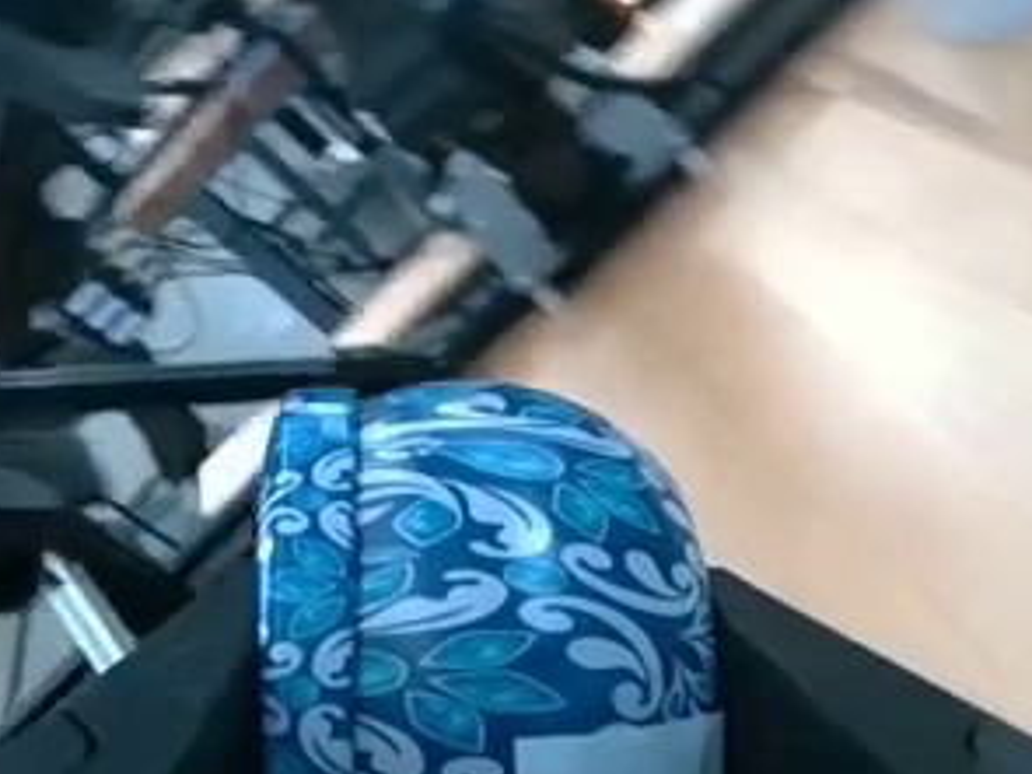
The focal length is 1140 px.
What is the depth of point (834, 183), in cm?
51.9
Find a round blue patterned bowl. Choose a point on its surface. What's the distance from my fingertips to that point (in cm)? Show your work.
Where the fingertips would meet: pixel (497, 617), depth ~ 10.9 cm
Round blue patterned bowl: pixel (488, 653), depth ~ 8.4 cm
Ahead = object depth - fingertip depth = 8.4 - 10.9 = -2.5 cm
Right of the fingertips ~ -0.3 cm
Down from the fingertips ~ -0.2 cm
Distance = sqrt(ahead**2 + right**2 + down**2) = sqrt((-2.5)**2 + (-0.3)**2 + (-0.2)**2) = 2.5 cm
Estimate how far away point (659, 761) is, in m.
0.085
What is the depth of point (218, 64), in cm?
185.6
